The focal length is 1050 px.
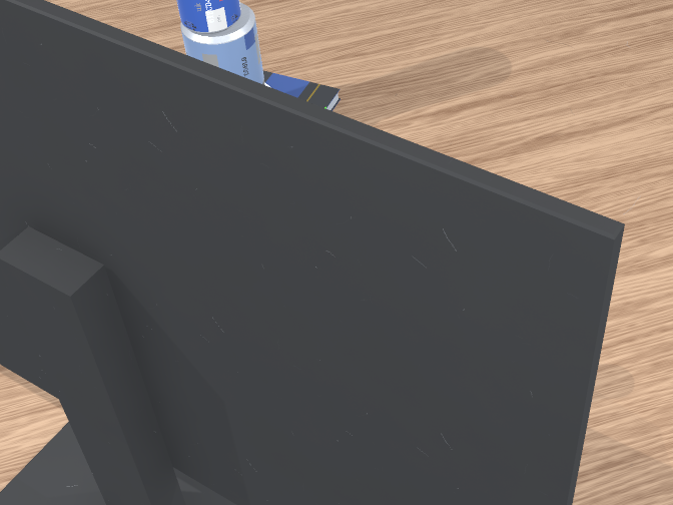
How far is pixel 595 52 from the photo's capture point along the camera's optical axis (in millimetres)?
1097

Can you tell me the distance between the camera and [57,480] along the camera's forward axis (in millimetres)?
777

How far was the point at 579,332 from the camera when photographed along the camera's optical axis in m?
0.36

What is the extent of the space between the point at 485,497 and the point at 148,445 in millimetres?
255

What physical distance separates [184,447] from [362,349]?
9.55 inches

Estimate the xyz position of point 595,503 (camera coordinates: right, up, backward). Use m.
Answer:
(0.184, -0.178, -0.743)

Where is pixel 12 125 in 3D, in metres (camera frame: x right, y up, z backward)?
(-0.155, 0.061, -0.509)

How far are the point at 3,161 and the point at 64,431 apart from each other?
32.4 cm

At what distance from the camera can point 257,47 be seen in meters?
0.95

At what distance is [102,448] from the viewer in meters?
0.67

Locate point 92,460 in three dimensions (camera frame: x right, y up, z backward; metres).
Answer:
(-0.160, -0.136, -0.696)

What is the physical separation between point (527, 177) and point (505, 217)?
2.109ft

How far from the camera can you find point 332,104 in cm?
106.1

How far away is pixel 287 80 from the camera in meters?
1.08

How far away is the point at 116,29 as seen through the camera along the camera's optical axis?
0.42 meters

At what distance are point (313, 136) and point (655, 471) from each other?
49.1 cm

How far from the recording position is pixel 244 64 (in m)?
0.94

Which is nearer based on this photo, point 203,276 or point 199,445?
point 203,276

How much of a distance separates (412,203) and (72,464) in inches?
19.74
